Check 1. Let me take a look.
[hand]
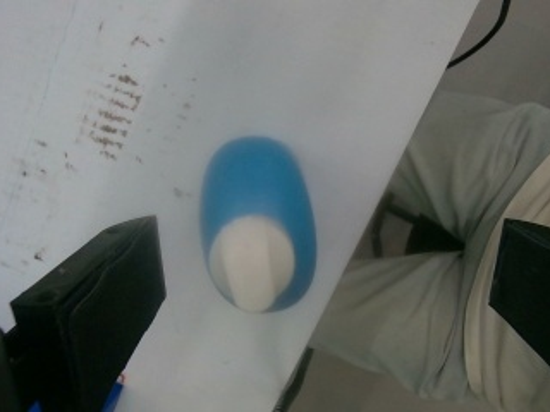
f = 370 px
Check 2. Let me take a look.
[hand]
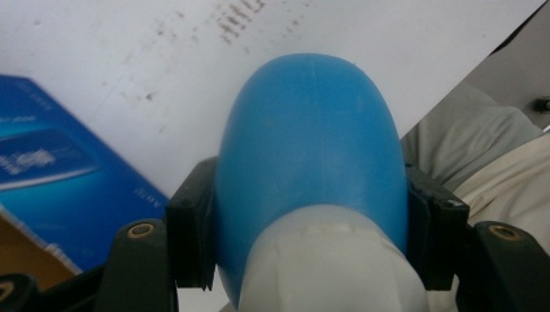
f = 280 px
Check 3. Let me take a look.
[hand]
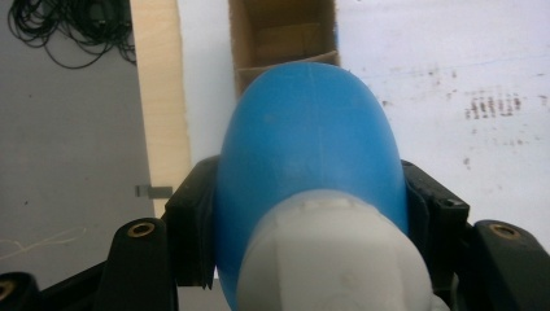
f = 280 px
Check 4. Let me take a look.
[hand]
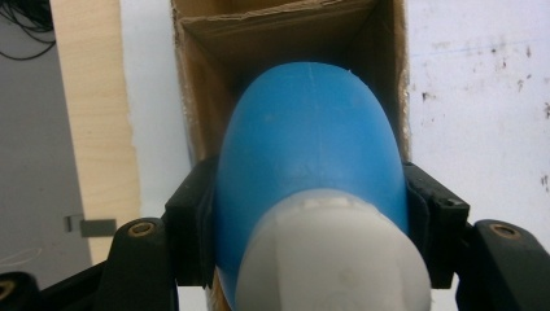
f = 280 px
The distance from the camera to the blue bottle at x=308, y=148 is 7.6 cm.
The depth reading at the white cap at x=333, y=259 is 5.3 cm.
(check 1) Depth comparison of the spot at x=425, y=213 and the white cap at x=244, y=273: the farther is the spot at x=425, y=213.
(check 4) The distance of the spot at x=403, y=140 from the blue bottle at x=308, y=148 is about 5.6 cm.
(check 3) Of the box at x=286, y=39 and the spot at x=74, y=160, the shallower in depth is the box at x=286, y=39.
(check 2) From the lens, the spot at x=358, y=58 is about 32.2 cm away.
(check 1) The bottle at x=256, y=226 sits 14.4 cm from the camera.
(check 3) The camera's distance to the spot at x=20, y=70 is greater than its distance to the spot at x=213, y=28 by 75.9 cm.
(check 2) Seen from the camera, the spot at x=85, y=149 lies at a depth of 31.7 cm.
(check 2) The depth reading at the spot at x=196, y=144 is 35.1 cm.
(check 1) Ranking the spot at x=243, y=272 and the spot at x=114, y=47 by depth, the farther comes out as the spot at x=114, y=47.
